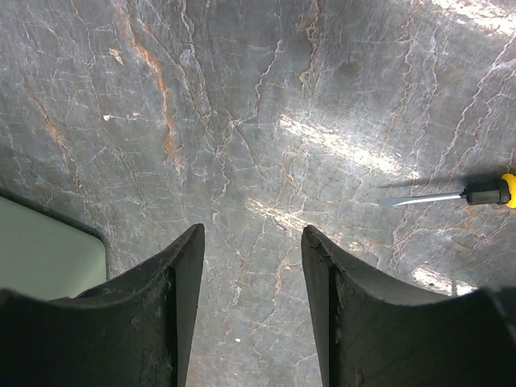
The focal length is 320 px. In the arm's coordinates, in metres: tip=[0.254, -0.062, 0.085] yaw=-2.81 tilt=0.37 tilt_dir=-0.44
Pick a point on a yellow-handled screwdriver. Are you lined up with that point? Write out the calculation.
Yellow-handled screwdriver: pixel (498, 191)
Spot straight below the gripper: (283, 155)
Error right in the image ≈ 0.124 m
Error up in the image ≈ 0.002 m
Image right, in the arm's axes = (cos(yaw), sin(yaw)) = (cos(-2.81), sin(-2.81)) = (-0.946, -0.326)
Image up, in the arm's axes = (-sin(yaw), cos(yaw)) = (0.326, -0.946)
Move = error right × image right + error up × image up = 0.124 × (-0.946, -0.326) + 0.002 × (0.326, -0.946) = (-0.117, -0.042) m
Goal = tip + move = (0.254, -0.062) + (-0.117, -0.042) = (0.137, -0.104) m
Length of the move = √((-0.117)² + (-0.042)²) = 0.124 m
Lined up (within 0.02 m)? 0.124 ≥ 0.02, so no
